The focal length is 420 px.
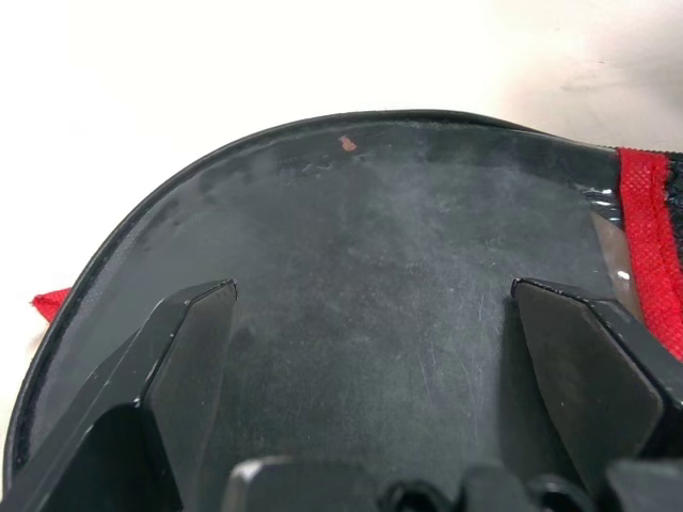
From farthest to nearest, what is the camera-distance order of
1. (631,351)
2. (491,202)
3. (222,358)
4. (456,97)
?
(456,97), (491,202), (222,358), (631,351)

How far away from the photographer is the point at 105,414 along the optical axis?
55 millimetres

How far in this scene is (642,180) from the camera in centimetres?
10.9

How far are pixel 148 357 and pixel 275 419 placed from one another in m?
0.043

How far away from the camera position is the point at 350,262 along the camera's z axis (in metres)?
0.117

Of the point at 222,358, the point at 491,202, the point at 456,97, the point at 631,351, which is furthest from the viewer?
the point at 456,97

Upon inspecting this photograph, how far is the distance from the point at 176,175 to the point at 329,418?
0.308 ft

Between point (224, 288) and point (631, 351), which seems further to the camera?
point (224, 288)

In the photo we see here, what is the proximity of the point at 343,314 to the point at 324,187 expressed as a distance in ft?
0.146

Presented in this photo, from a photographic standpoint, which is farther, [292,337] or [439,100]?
[439,100]

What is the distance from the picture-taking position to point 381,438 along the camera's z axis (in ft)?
0.307

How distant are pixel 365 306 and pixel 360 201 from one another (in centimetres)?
3.6

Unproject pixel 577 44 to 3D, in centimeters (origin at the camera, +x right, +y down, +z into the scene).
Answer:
(10.0, -9.3, 17.5)

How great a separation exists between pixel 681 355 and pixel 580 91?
0.358 feet

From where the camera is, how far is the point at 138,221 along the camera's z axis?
0.133 m

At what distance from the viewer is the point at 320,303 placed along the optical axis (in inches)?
4.42

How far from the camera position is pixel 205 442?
0.078m

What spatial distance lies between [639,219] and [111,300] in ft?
0.473

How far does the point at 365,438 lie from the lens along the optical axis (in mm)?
94

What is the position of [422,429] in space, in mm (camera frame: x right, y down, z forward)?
(18, 37, 93)

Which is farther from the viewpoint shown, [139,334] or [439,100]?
[439,100]

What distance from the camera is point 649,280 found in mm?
100

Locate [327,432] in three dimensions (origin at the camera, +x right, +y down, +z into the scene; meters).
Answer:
(-0.004, 0.039, 0.096)
